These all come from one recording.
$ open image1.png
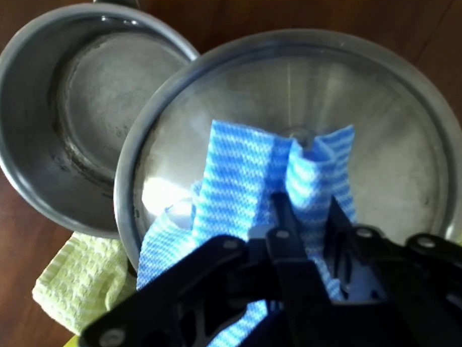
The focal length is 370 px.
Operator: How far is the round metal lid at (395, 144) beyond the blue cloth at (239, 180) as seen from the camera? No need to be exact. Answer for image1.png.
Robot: About 3 cm
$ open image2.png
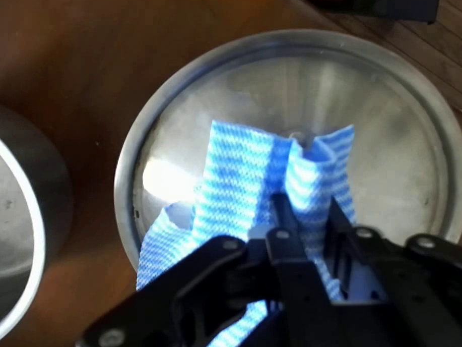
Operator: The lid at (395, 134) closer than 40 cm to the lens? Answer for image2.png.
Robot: Yes
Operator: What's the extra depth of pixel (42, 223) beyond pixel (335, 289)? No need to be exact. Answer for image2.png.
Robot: About 5 cm
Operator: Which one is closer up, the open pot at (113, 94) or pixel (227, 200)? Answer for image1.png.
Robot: Pixel (227, 200)
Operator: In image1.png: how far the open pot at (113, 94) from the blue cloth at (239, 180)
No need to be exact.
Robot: About 19 cm
